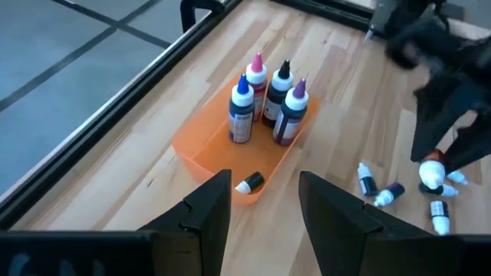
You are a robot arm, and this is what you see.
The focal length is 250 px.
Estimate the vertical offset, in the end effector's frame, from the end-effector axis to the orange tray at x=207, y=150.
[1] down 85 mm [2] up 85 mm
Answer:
1
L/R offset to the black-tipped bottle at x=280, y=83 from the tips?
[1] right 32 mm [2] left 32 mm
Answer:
1
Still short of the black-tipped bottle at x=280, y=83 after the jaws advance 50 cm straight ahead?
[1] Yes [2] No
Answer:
2
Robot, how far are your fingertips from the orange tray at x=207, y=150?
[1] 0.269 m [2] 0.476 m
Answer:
1
